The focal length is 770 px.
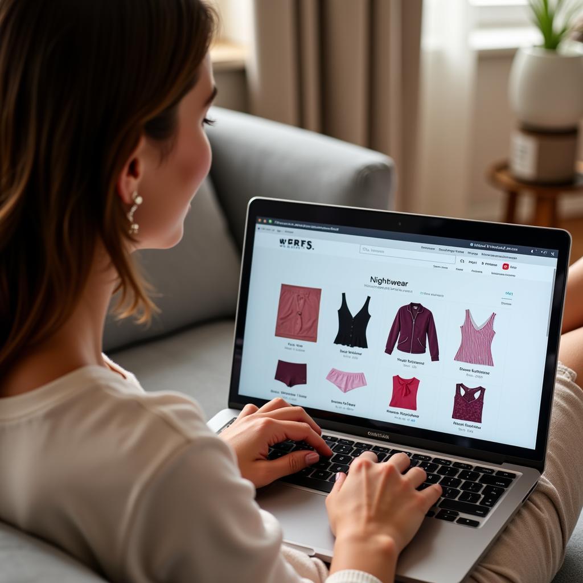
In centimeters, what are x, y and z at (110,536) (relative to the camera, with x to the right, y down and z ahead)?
(-13, 17, 54)

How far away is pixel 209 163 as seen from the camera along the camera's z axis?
2.25 ft

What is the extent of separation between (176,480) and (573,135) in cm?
224

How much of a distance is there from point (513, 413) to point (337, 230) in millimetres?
301

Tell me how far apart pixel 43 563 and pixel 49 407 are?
0.11 meters

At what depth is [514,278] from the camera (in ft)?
2.84

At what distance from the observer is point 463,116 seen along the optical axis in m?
2.88

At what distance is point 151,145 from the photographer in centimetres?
60

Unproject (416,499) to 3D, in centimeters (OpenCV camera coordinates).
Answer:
(12, 20, 75)

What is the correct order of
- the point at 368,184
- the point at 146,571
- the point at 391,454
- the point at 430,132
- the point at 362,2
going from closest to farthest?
1. the point at 146,571
2. the point at 391,454
3. the point at 368,184
4. the point at 362,2
5. the point at 430,132

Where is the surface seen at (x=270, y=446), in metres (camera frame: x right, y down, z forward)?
(-0.02, 0.17, 0.86)

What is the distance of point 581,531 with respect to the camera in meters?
1.01

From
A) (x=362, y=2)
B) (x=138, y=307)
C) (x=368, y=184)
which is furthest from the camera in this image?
(x=362, y=2)

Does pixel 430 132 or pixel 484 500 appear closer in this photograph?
pixel 484 500

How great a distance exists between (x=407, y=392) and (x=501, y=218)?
238 centimetres

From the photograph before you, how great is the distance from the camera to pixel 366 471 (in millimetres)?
759

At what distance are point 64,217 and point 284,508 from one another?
1.36ft

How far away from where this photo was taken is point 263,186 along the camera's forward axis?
165cm

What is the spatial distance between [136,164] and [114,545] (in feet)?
0.93

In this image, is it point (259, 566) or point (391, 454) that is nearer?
point (259, 566)

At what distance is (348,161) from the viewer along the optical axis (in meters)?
1.48

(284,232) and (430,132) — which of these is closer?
(284,232)

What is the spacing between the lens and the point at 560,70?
234cm
